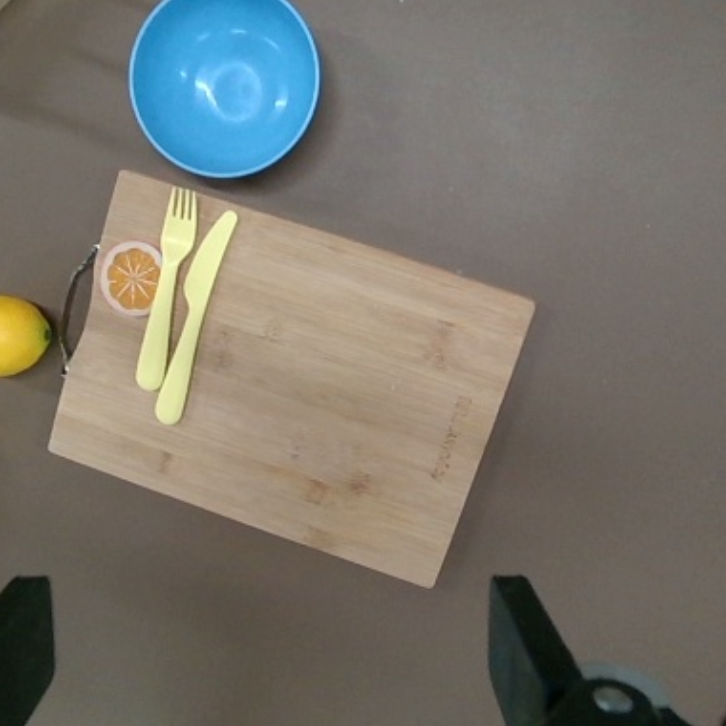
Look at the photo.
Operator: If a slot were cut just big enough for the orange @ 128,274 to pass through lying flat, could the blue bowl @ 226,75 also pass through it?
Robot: no
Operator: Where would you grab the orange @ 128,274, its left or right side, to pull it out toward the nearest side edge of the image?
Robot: left
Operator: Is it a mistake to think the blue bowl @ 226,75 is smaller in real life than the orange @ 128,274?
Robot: yes
